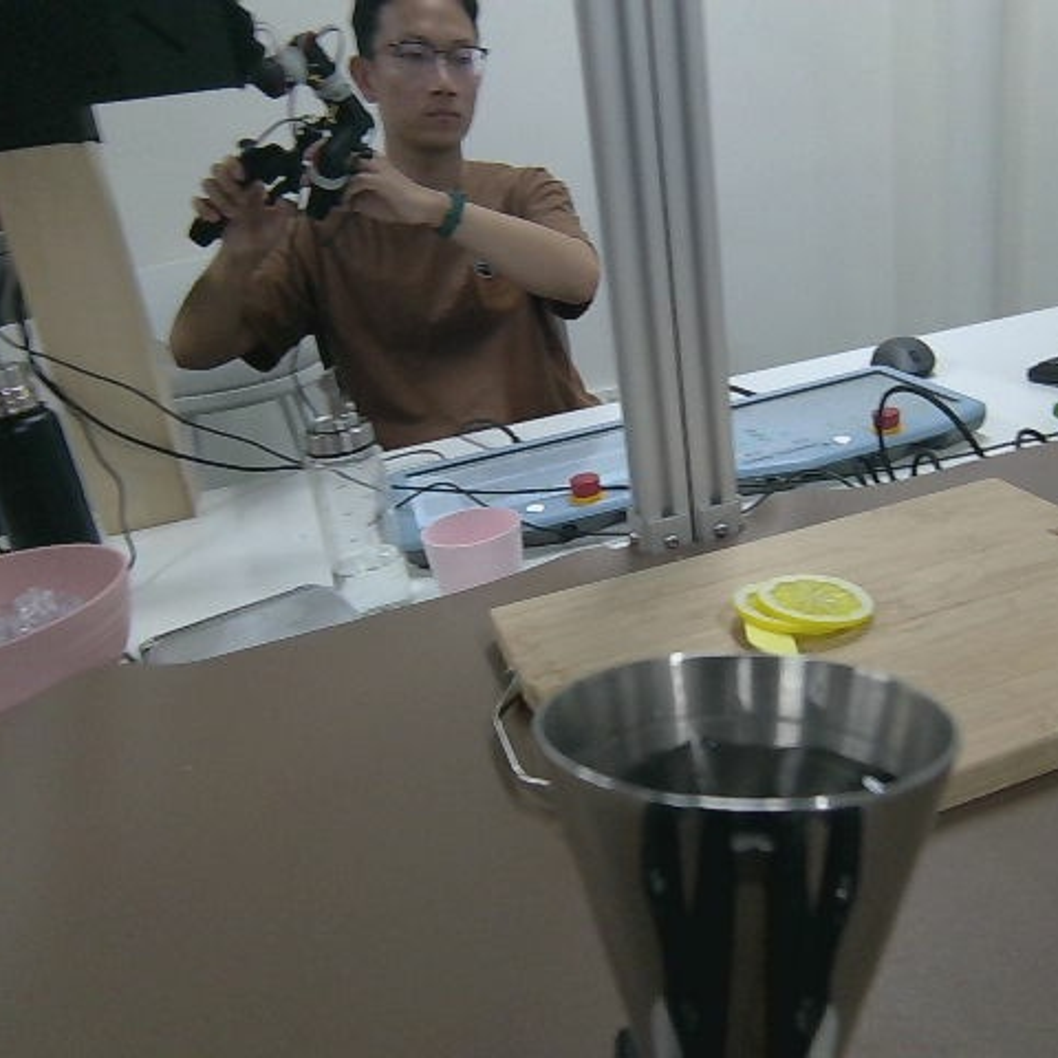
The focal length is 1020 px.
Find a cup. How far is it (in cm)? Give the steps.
Position in the image: (470, 545)
Edge pixels: (428, 561), (522, 529)
Span in pixels = sqrt((522 - 428)^2 + (561 - 529)^2) = 99 px
True span: about 7.4 cm
Depth = focal length * true span / span in pixels = 1020 * 7.4 / 99 = 76.2 cm
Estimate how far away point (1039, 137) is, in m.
2.37
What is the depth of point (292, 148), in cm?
120.3
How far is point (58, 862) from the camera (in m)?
0.43
